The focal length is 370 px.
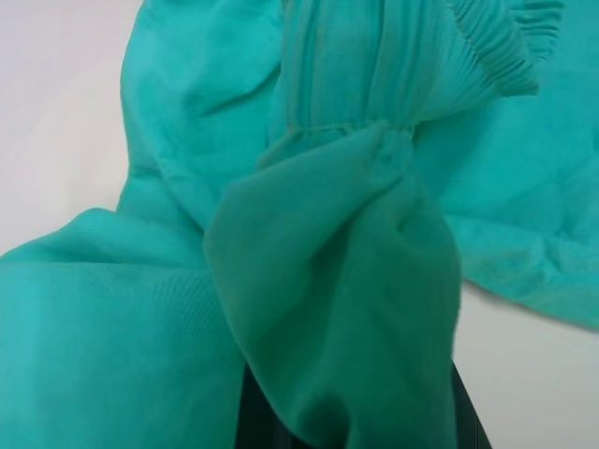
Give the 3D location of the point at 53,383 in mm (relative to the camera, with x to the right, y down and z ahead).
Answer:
(-75, 48, 110)

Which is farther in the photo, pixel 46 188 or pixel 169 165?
pixel 46 188

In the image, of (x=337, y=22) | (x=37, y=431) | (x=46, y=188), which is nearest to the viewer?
(x=337, y=22)

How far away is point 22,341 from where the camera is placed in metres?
0.11

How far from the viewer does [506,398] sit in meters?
0.12

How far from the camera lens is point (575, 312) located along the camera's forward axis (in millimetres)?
109

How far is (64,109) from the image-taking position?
200 mm

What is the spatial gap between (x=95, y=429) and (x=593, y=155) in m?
0.18

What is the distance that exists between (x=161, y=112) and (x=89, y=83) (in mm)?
114

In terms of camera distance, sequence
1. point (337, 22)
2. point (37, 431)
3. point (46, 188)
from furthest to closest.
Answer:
point (46, 188)
point (37, 431)
point (337, 22)

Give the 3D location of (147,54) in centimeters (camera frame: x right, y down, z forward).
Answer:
(-5.8, -6.4, 13.7)

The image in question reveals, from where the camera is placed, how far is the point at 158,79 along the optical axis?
130 mm

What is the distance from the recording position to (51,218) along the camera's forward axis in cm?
17.2

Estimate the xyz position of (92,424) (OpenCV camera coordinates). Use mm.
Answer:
(-59, 57, 103)

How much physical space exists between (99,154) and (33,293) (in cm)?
9.1

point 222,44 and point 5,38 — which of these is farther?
point 5,38

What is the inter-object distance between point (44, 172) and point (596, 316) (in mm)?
236

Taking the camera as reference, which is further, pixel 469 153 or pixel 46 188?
pixel 46 188

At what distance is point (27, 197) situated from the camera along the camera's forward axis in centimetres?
18.0

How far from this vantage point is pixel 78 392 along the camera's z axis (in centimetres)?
10.8

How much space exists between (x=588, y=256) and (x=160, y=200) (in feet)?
0.44

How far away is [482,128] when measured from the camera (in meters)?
0.12

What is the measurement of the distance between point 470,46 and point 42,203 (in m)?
0.19
